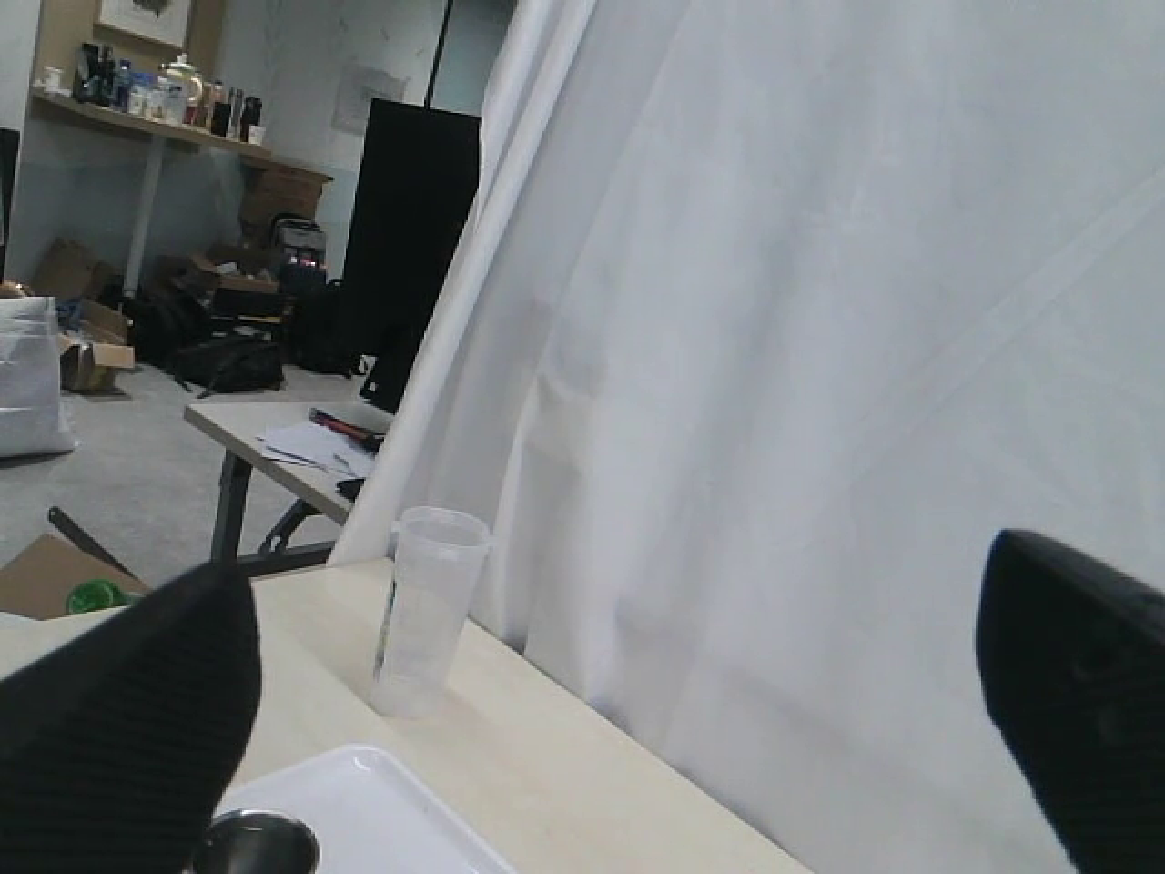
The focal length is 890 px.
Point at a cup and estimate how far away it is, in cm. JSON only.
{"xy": [443, 545], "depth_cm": 78.5}
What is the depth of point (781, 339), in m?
0.835
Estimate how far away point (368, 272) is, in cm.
150.8
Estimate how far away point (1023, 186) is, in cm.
72.6
